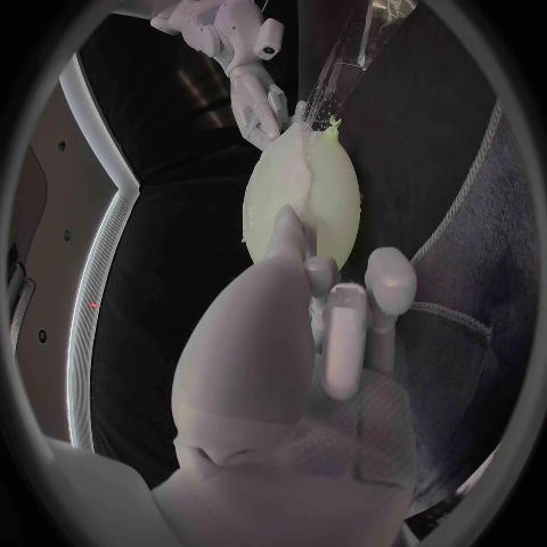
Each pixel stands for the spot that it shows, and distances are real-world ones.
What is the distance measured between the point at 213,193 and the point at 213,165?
0.196 m

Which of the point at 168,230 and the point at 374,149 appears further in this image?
the point at 168,230

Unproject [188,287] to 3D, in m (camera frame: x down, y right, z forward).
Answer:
(0.051, -0.404, 0.645)

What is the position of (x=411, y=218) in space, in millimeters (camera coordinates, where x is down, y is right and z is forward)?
(-42, 128, 108)

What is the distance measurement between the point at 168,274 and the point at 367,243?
2.775ft

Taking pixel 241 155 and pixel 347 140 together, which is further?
pixel 241 155

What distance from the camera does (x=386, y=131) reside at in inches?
4.69

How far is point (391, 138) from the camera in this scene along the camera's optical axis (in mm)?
116

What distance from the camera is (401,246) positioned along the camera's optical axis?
0.127m

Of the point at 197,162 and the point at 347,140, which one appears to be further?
the point at 197,162

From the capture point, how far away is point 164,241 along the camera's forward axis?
2.481ft

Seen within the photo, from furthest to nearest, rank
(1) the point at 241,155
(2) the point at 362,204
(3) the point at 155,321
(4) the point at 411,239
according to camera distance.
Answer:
(1) the point at 241,155, (3) the point at 155,321, (2) the point at 362,204, (4) the point at 411,239

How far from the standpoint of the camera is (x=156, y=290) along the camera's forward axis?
665 mm

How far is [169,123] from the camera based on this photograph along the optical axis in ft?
2.191

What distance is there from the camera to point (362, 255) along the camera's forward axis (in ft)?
0.657

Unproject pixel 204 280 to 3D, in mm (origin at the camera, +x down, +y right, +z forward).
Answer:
(25, -319, 646)

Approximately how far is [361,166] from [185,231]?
0.847 meters

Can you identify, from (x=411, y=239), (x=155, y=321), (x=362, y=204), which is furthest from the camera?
(x=155, y=321)

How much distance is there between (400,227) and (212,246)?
2.370 ft

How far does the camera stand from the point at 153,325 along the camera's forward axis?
593 mm

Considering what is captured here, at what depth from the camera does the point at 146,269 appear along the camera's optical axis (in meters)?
0.719

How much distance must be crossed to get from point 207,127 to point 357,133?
979 millimetres

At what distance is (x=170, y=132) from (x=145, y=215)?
501mm
